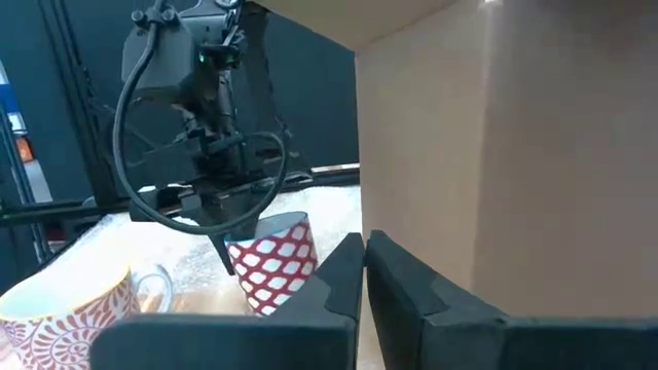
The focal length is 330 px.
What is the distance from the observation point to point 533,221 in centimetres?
14.5

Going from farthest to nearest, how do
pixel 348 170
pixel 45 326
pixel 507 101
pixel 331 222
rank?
pixel 348 170 > pixel 331 222 > pixel 45 326 > pixel 507 101

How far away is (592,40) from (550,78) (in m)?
0.019

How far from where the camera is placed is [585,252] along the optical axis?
15.4cm

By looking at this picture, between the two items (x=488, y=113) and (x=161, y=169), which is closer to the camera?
(x=488, y=113)

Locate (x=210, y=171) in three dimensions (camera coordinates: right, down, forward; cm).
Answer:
(-11.3, -1.4, 31.0)

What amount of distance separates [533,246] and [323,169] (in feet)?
2.329

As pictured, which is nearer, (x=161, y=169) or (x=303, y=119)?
(x=161, y=169)

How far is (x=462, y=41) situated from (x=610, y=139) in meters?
0.074

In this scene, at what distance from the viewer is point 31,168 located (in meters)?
1.189

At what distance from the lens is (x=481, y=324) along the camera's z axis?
0.133ft

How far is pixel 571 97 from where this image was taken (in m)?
0.130

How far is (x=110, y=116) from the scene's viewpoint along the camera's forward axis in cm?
64.5

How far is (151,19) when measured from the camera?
26.8 cm

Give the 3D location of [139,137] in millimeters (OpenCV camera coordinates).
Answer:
(-405, -104, 698)

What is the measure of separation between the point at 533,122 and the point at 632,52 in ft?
0.145

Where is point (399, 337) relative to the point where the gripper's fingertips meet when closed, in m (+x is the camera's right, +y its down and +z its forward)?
(0.004, 0.014, -0.038)

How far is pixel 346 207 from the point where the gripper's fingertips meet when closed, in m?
0.544

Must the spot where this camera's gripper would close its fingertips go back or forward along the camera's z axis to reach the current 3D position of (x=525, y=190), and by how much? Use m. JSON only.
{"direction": "forward", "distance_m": 0.031}

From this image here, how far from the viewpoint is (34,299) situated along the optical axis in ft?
0.805

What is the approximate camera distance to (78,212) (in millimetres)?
679

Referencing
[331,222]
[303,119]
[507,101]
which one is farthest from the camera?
[303,119]

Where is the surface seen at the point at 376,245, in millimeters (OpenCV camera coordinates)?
(12, 16, 92)

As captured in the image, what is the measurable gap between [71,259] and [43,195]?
964mm

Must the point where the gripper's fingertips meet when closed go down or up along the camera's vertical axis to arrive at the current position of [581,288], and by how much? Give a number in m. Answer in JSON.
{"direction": "down", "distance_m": 0.031}

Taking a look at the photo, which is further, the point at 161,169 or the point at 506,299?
the point at 161,169

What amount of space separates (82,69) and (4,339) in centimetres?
48.2
